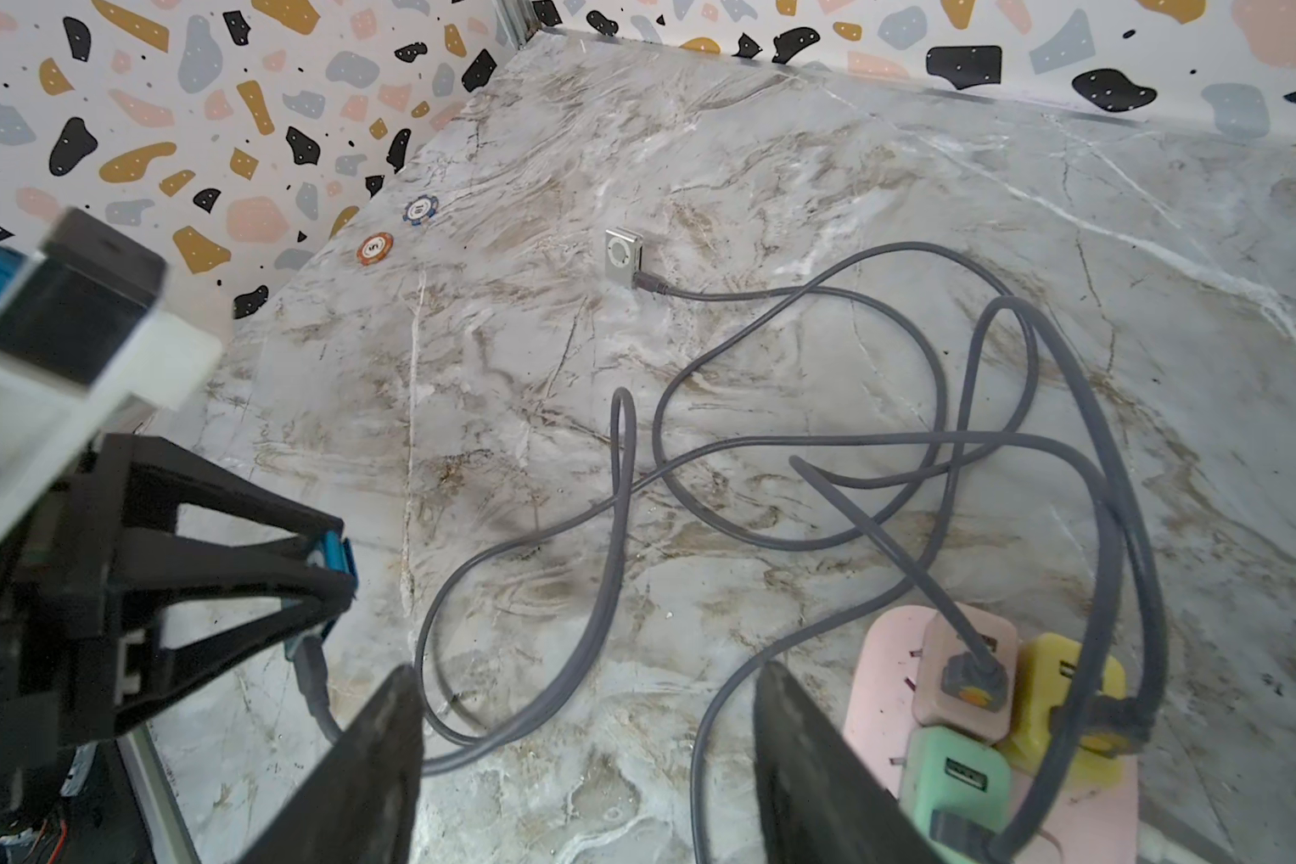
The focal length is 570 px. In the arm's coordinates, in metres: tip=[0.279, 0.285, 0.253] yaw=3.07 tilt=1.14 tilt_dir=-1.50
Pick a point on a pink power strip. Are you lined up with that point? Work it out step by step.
Pink power strip: pixel (1084, 847)
Going straight down, the gripper lands at: (735, 789)
Offset right in the image ≈ 0.125 m
Offset up in the image ≈ -0.018 m
Image right, in the arm's axes = (cos(yaw), sin(yaw)) = (cos(3.07), sin(3.07)) = (-0.997, 0.072)
Image up, in the arm's axes = (-sin(yaw), cos(yaw)) = (-0.072, -0.997)
Move = offset right * image right + offset up * image up = 0.125 * (-0.997, 0.072) + (-0.018) * (-0.072, -0.997) = (-0.123, 0.027) m
New position = tip + move = (0.279, 0.285) + (-0.123, 0.027) = (0.156, 0.312) m
Length of the move = sqrt((-0.123)^2 + 0.027^2) = 0.126 m
Lined up (within 0.02 m)? 0.126 >= 0.02, so no
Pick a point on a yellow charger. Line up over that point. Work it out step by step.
Yellow charger: pixel (1050, 656)
Going straight down, the gripper lands at: (735, 789)
Offset right in the image ≈ 0.122 m
Offset up in the image ≈ 0.032 m
Image right, in the arm's axes = (cos(yaw), sin(yaw)) = (cos(3.07), sin(3.07)) = (-0.997, 0.072)
Image up, in the arm's axes = (-sin(yaw), cos(yaw)) = (-0.072, -0.997)
Move = offset right * image right + offset up * image up = 0.122 * (-0.997, 0.072) + 0.032 * (-0.072, -0.997) = (-0.124, -0.023) m
New position = tip + move = (0.279, 0.285) + (-0.124, -0.023) = (0.155, 0.262) m
Length of the move = sqrt((-0.124)^2 + (-0.023)^2) = 0.126 m
Lined up before moving (within 0.02 m)? 0.126 >= 0.02, so no
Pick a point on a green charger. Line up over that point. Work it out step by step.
Green charger: pixel (959, 777)
Going straight down, the gripper lands at: (735, 789)
Offset right in the image ≈ 0.082 m
Offset up in the image ≈ -0.001 m
Image right, in the arm's axes = (cos(yaw), sin(yaw)) = (cos(3.07), sin(3.07)) = (-0.997, 0.072)
Image up, in the arm's axes = (-sin(yaw), cos(yaw)) = (-0.072, -0.997)
Move = offset right * image right + offset up * image up = 0.082 * (-0.997, 0.072) + (-0.001) * (-0.072, -0.997) = (-0.082, 0.007) m
New position = tip + move = (0.279, 0.285) + (-0.082, 0.007) = (0.197, 0.292) m
Length of the move = sqrt((-0.082)^2 + 0.007^2) = 0.082 m
Lined up before moving (within 0.02 m)? 0.082 >= 0.02, so no
